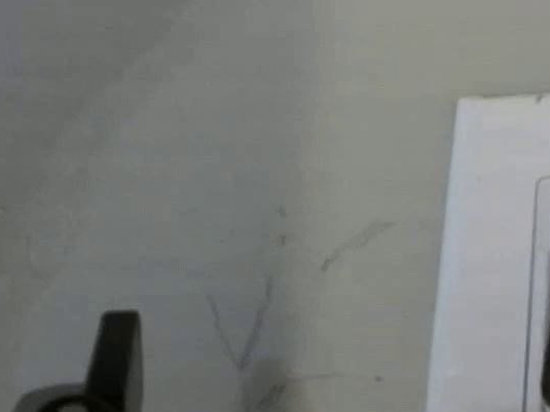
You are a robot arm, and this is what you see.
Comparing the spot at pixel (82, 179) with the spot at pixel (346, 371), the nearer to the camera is the spot at pixel (346, 371).
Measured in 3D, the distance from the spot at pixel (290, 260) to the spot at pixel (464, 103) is 6.8cm.
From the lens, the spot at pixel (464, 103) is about 22.8cm away.
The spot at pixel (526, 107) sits 22.0cm from the camera.
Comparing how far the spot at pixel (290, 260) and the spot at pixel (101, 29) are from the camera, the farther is the spot at pixel (101, 29).
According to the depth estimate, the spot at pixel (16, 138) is 28.8cm from the camera.
